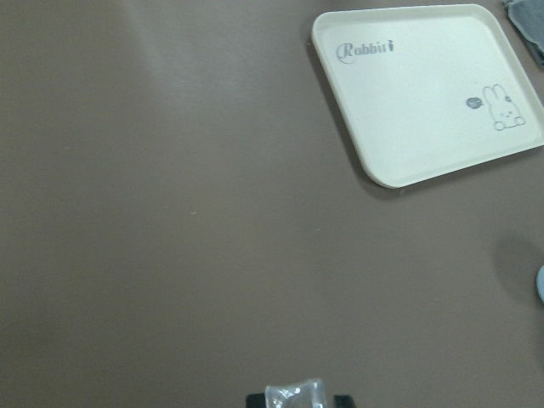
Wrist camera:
less depth (point (218, 267) vs point (8, 356)): point (8, 356)
point (426, 358) depth estimate: 0.370 meters
distance from point (218, 267) to point (247, 147): 0.119 meters
true distance point (426, 358) to point (522, 362): 0.119 meters
camera depth of point (259, 297): 0.338 meters
estimated depth of point (522, 362): 0.404 meters
